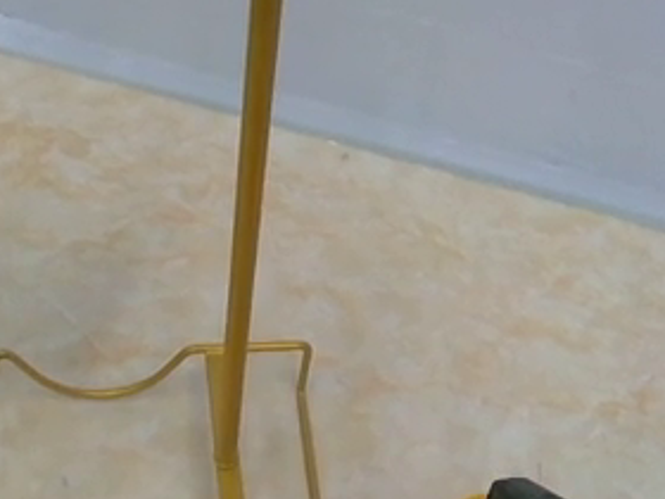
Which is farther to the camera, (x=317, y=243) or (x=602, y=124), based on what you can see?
(x=602, y=124)

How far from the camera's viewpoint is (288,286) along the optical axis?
607mm

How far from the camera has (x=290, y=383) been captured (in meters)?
0.55

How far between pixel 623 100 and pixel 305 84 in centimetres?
23.2

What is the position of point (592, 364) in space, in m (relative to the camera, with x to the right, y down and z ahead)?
(0.162, 0.073, 0.598)

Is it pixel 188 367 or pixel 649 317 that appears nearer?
pixel 188 367

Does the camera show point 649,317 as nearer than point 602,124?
Yes

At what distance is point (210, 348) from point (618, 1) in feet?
1.17

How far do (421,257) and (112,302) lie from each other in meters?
0.21

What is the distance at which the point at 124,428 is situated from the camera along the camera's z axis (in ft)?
1.68

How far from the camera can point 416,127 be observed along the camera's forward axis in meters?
0.74

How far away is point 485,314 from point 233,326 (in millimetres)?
268

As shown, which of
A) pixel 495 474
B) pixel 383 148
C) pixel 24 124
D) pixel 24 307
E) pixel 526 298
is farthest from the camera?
pixel 383 148

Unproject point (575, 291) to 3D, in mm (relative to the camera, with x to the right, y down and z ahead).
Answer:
(161, 29, 643)

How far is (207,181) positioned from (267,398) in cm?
19.3

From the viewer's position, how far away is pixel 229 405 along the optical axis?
42.3cm

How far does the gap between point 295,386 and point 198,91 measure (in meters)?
0.30

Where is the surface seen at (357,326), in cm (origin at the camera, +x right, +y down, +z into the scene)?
(1.5, 4.9, 59.2)

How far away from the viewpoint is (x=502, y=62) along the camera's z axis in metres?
0.70

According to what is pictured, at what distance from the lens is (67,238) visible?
2.003ft

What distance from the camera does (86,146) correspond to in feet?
2.23

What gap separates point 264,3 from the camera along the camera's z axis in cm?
29.3

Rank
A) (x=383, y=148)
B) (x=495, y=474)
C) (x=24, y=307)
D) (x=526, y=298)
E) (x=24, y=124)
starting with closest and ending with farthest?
1. (x=495, y=474)
2. (x=24, y=307)
3. (x=526, y=298)
4. (x=24, y=124)
5. (x=383, y=148)
